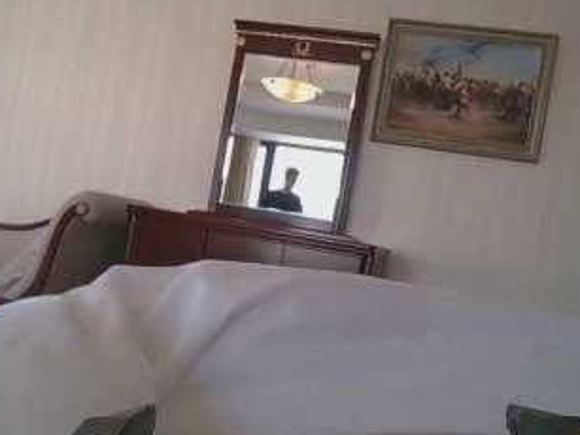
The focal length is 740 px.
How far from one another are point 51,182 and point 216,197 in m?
0.979

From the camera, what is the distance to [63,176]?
4.058 metres

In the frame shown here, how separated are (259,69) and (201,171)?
602 mm

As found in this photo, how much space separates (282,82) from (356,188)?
25.51 inches

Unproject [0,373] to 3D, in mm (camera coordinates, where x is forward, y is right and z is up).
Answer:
(287, -113, -61)

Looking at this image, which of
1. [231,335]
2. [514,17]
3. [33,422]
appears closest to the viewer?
[33,422]

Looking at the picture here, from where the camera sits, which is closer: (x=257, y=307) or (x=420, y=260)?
(x=257, y=307)

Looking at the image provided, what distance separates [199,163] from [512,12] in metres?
1.711

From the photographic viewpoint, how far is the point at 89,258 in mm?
3453

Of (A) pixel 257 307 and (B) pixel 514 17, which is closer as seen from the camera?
(A) pixel 257 307

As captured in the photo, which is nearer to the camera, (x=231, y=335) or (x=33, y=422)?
(x=33, y=422)

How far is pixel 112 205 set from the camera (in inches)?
130.98

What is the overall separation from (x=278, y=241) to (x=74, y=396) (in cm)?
293.3

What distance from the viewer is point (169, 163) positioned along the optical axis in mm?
3914

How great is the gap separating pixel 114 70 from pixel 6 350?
3898mm

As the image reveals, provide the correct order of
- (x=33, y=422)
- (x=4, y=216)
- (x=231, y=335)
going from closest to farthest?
(x=33, y=422)
(x=231, y=335)
(x=4, y=216)

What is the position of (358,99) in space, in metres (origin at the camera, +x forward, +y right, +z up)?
(3.645, 0.335, 0.575)

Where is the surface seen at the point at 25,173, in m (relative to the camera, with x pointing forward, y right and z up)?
(4.115, -1.459, 0.243)

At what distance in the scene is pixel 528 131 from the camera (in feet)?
11.393

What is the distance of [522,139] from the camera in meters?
3.476

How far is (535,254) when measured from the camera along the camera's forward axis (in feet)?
11.274

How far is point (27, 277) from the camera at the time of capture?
3.289 metres

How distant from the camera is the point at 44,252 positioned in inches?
127.61
